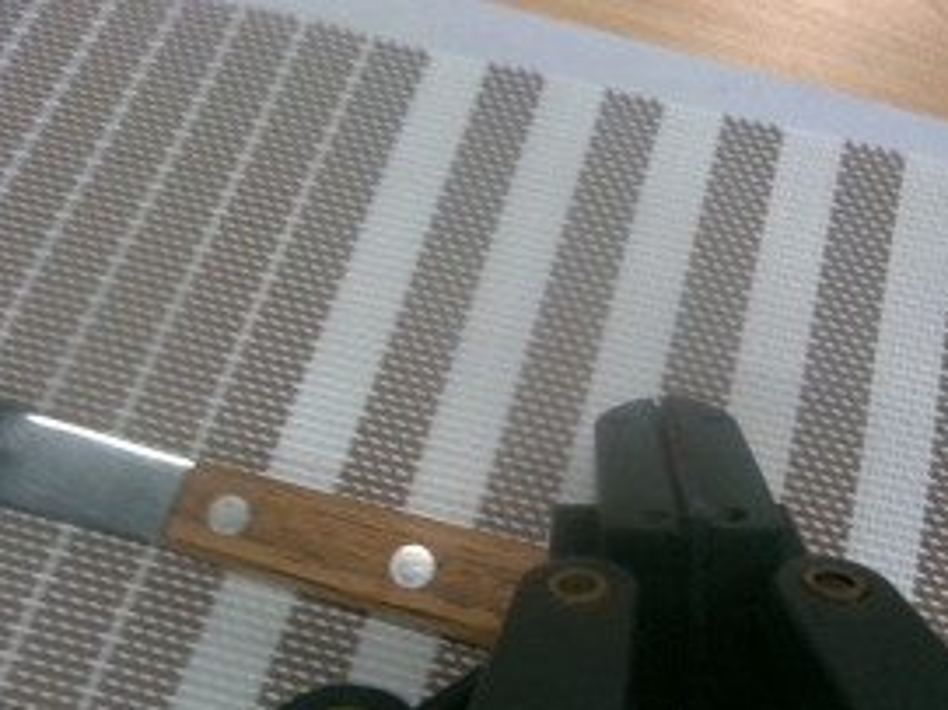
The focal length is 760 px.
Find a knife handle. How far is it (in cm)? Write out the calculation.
Location: (320, 540)
Edges: (341, 599), (365, 504)
Size in pixels = sqrt((365 - 341)^2 + (599 - 504)^2) = 98 px
Actual size: about 1.3 cm
Depth = focal length * actual size / size in pixels = 760 * 1.3 / 98 = 10.1 cm
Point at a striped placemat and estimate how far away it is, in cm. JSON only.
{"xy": [320, 253], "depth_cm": 13.0}
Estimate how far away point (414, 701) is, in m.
0.110
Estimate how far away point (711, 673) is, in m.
0.078
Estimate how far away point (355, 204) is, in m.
0.133
